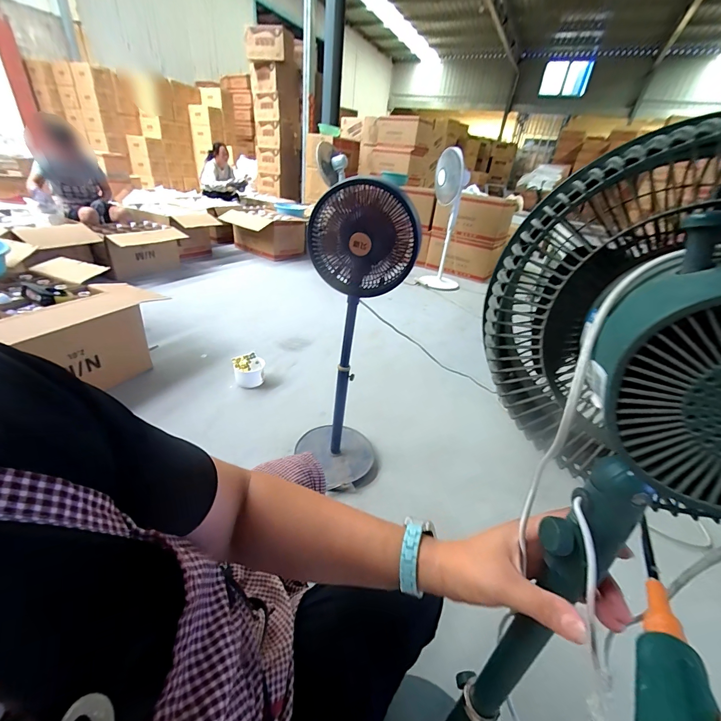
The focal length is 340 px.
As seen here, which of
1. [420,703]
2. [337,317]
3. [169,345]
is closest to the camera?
[420,703]

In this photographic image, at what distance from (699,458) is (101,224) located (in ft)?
6.928

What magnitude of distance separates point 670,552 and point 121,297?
7.856 feet

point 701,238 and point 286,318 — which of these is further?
point 286,318

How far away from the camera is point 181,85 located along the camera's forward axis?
2113 mm

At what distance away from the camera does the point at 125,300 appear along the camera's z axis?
1.236 metres

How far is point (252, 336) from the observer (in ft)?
6.849

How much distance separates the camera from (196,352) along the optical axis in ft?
5.541

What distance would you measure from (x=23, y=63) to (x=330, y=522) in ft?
6.431

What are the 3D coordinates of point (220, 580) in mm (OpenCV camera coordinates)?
(-118, 184, 285)

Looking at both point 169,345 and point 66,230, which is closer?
point 66,230

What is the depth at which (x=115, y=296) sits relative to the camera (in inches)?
48.26

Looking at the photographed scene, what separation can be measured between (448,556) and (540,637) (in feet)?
0.431

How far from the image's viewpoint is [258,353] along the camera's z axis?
1.929 m

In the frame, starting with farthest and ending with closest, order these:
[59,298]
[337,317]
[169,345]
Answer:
[337,317] → [169,345] → [59,298]

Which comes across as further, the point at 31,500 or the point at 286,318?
the point at 286,318

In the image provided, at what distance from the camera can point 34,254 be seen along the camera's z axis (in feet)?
3.766

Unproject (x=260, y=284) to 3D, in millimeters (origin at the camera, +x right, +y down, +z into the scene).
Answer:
(-818, -627, 2796)

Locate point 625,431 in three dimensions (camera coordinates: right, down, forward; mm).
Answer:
(129, 34, 165)

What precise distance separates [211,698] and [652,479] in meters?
0.288

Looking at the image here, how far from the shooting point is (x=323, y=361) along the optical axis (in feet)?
6.526

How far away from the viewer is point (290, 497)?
1.168 ft

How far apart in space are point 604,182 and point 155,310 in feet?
6.473
